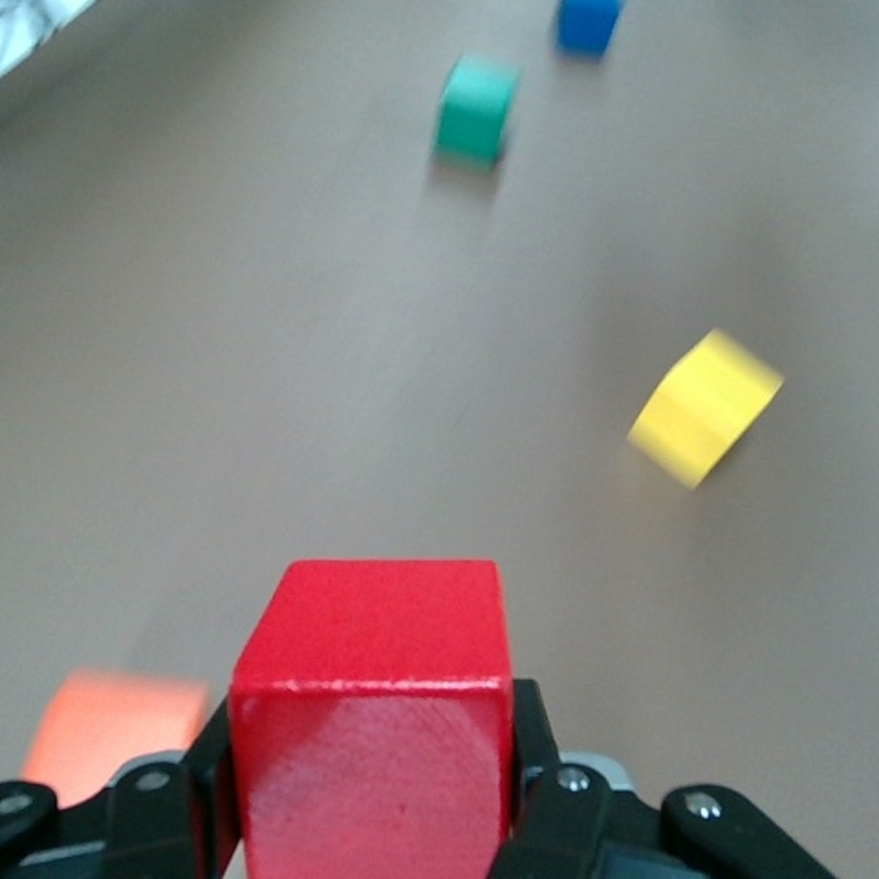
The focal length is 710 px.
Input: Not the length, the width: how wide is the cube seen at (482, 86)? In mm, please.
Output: around 47 mm
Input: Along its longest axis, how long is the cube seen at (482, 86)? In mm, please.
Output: around 70 mm
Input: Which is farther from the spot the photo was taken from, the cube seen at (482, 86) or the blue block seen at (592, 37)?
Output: the blue block
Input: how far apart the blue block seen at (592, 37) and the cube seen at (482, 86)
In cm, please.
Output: around 22.5 cm
